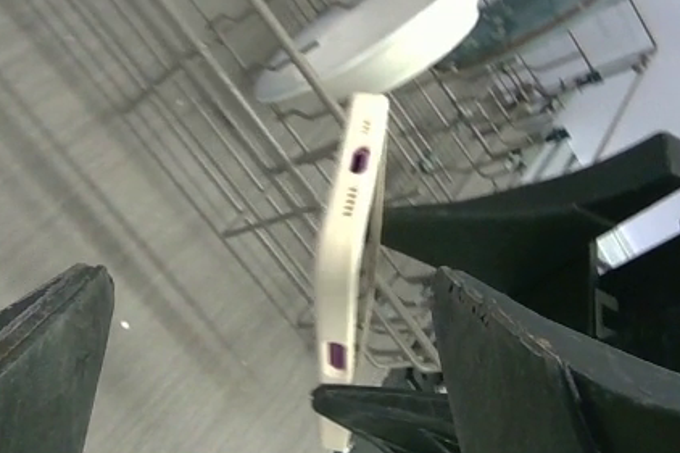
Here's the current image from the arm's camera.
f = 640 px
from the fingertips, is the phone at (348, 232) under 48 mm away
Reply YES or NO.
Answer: YES.
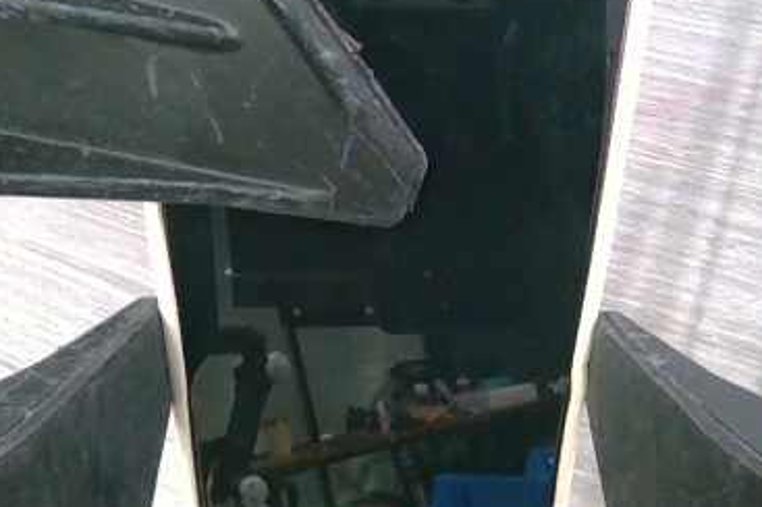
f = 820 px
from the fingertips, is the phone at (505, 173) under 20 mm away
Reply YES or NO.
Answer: NO.
